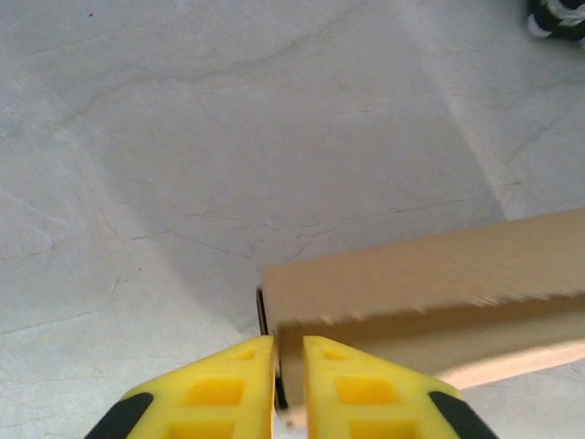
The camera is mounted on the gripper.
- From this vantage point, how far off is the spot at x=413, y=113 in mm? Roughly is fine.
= 276
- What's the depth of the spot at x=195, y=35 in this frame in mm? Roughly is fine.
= 277
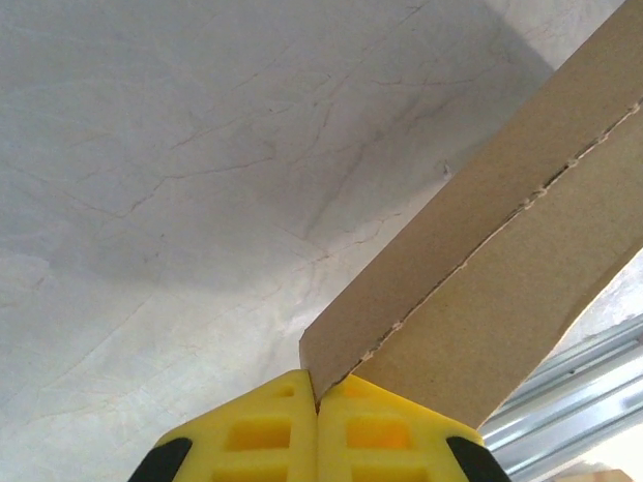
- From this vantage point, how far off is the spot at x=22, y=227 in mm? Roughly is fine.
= 217
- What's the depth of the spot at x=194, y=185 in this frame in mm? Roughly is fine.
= 226
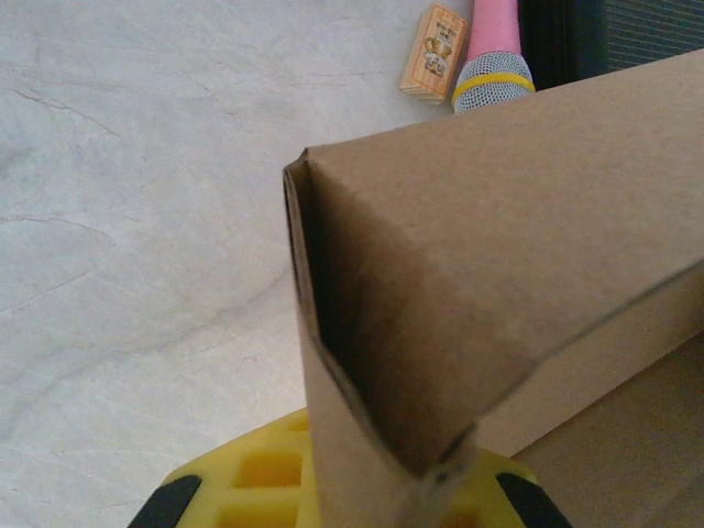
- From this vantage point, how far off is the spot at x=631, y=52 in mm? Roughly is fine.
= 274
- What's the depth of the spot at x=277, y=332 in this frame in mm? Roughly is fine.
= 265
